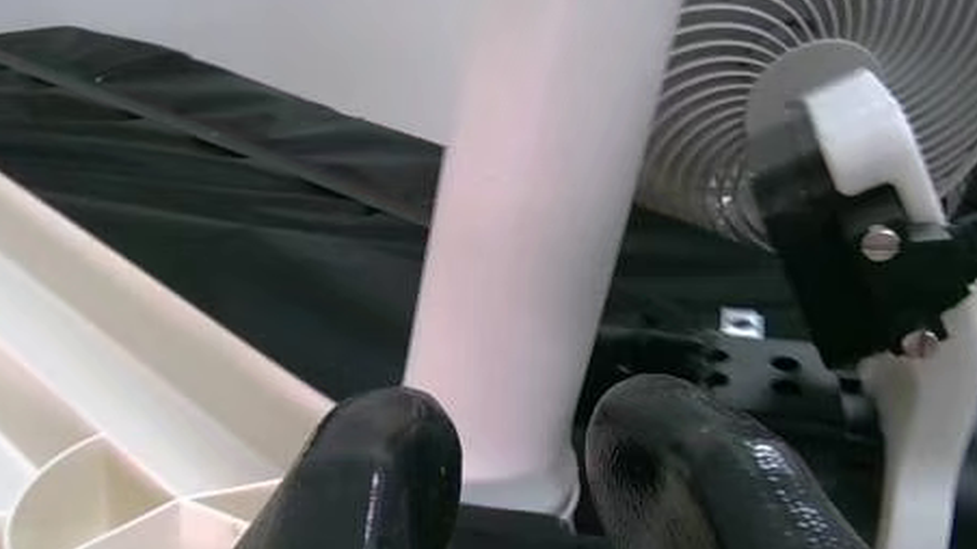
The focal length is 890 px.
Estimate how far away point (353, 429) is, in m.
0.085
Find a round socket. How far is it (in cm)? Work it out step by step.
Location: (91, 504)
Opposite edges: (7, 532), (134, 467)
Size in the image = sqrt((134 - 7)**2 + (532 - 467)**2) = 143 px
Physical size ~ 3.1 cm
Depth = focal length * physical size / size in the image = 890 * 3.1 / 143 = 19.3 cm
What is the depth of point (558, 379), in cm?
18.4
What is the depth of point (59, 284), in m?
0.289
